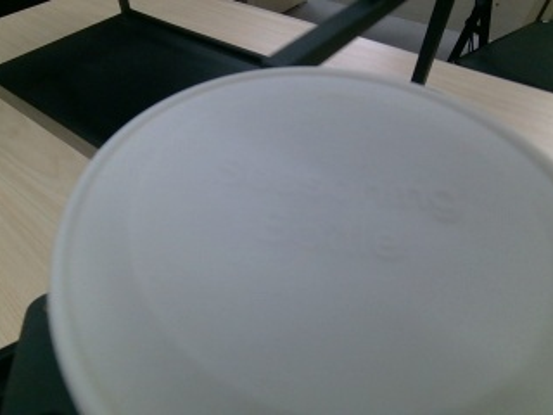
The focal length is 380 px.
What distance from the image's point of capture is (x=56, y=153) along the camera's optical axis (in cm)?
27.4

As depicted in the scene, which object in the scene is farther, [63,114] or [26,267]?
[63,114]

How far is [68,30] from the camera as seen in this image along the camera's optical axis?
439 millimetres

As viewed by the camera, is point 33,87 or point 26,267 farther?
point 33,87

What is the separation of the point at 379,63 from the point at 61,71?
325 millimetres

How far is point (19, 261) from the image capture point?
0.206 meters

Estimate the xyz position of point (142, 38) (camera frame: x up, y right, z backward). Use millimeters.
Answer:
(194, -154, -418)

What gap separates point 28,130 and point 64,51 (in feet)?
0.484

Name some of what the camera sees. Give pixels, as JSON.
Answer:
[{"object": "round white lid", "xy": [337, 251]}]

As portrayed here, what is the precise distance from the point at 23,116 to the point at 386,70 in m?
0.347

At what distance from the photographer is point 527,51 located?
92.0cm

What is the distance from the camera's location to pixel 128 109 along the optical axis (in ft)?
1.031

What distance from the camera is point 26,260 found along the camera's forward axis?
20.6 centimetres

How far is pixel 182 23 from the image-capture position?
46.0cm

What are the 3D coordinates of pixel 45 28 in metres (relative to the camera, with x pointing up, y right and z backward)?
(0.222, -0.285, -0.439)

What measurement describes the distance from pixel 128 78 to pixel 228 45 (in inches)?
4.55

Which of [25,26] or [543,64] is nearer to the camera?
[25,26]

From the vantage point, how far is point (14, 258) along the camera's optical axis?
0.207 m
